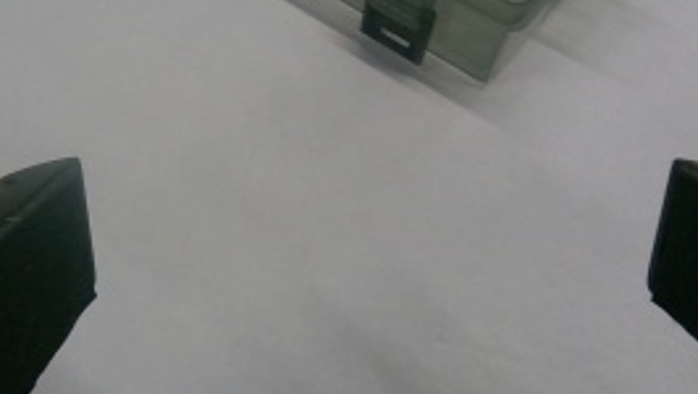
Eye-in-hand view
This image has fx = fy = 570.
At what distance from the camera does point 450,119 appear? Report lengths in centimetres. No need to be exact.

I'd estimate 21 cm.

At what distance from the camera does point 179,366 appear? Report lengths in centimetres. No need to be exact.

I'd estimate 16 cm.

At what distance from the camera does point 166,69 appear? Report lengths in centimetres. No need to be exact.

I'd estimate 21 cm.

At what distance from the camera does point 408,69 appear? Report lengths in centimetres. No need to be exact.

I'd estimate 21 cm.

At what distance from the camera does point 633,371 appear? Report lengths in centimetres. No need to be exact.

I'd estimate 17 cm.

